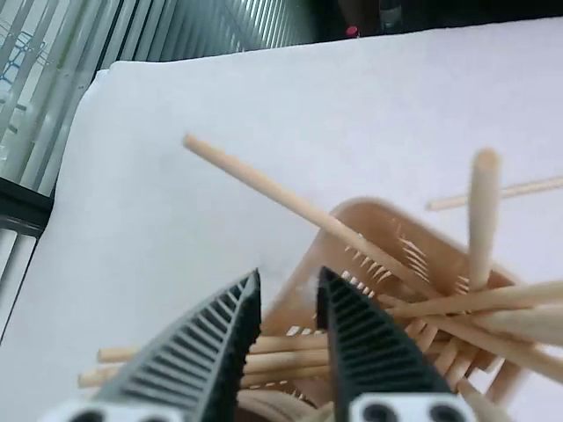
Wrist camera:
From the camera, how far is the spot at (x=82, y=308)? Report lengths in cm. Maybe 33.3 cm.
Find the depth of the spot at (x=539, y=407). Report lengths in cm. Depth: 23.4 cm.
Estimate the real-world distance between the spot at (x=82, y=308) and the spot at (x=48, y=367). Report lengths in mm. ~55 mm
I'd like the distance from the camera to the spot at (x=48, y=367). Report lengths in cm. 33.1 cm.
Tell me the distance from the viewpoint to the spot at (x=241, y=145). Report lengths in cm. 32.8 cm or so.
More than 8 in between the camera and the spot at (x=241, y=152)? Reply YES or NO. YES
